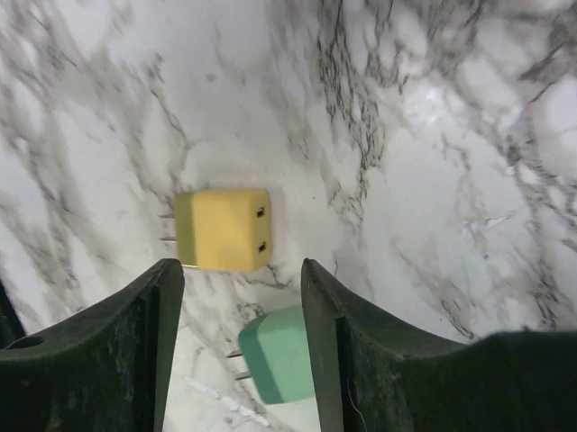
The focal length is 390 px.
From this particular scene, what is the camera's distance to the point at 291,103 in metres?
0.197

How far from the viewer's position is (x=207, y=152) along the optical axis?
21.6 centimetres

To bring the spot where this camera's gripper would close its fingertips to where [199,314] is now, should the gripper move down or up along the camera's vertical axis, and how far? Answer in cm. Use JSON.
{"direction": "down", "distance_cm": 4.1}

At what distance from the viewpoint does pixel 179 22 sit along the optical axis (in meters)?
0.210

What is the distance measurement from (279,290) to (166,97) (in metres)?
0.127

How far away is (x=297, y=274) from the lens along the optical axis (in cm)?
21.0

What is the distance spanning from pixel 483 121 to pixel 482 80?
0.056 ft

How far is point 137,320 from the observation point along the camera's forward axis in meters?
0.091

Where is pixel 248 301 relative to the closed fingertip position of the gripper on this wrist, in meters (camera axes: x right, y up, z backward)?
(-0.005, -0.030, -0.074)

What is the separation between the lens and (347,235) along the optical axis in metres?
0.199

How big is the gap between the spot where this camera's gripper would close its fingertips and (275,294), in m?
0.073

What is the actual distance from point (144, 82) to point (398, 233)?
6.48 inches

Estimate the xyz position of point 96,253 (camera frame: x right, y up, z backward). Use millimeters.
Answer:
(-132, -26, -255)

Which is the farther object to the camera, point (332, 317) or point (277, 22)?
point (277, 22)

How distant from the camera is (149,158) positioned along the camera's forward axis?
23.0cm

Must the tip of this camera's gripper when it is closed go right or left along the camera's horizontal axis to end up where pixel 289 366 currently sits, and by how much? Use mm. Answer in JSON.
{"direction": "right", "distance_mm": 19}

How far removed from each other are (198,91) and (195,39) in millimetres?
28

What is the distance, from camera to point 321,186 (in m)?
0.199

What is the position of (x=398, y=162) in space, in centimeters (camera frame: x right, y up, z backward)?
(5.0, 2.5, -18.6)

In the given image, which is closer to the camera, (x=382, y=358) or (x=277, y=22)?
(x=382, y=358)

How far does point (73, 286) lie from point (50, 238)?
0.128 ft

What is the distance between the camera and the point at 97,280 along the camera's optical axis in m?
0.259

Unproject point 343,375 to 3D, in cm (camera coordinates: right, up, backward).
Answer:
(1.1, -3.1, -7.7)

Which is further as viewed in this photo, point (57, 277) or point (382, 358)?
point (57, 277)

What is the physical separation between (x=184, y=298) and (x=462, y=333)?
0.501 feet

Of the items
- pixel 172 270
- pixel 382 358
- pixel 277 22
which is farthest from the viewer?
pixel 277 22

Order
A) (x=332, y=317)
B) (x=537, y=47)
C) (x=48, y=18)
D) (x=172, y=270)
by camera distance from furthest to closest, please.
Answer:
(x=48, y=18) > (x=537, y=47) > (x=172, y=270) > (x=332, y=317)
